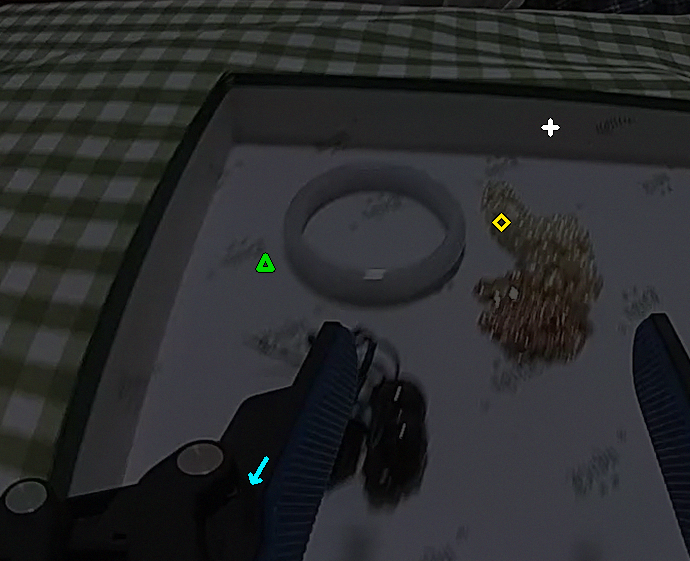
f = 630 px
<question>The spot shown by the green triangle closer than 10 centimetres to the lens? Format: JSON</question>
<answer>{"answer": false}</answer>
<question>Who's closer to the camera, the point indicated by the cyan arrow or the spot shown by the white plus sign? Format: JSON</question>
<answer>{"answer": "point indicated by the cyan arrow"}</answer>
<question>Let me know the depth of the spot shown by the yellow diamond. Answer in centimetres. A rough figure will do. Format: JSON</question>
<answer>{"answer_cm": 24}</answer>
